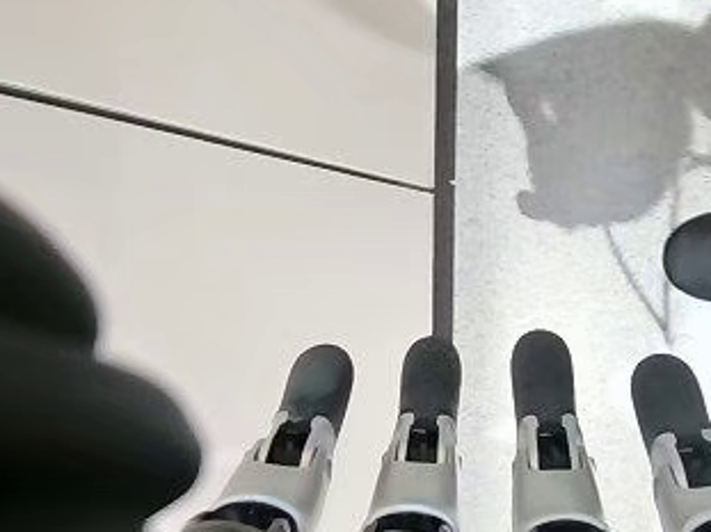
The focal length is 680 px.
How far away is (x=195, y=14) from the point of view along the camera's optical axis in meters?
0.277

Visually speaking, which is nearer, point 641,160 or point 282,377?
point 282,377

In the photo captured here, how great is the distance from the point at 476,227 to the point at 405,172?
104mm

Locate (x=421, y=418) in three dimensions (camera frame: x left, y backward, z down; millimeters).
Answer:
(-13, -131, 30)

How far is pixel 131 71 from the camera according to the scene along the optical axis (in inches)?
9.90

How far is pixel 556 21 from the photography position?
1.594 feet

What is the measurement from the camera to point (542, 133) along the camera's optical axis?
487 millimetres

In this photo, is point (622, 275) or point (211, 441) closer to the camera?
point (211, 441)

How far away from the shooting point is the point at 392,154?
408 millimetres

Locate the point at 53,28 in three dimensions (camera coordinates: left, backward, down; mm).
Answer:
(89, -227, -69)

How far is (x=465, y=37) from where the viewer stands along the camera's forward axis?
513mm

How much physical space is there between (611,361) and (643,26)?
225 mm

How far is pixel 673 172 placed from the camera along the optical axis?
17.61 inches

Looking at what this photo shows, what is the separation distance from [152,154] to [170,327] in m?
0.062

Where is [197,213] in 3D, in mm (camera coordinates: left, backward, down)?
(60, -276, -19)

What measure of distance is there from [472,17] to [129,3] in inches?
12.50

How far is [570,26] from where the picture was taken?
48.2 centimetres

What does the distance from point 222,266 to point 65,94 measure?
0.084m

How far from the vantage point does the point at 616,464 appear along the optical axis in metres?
0.454

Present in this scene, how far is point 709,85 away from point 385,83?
0.709ft
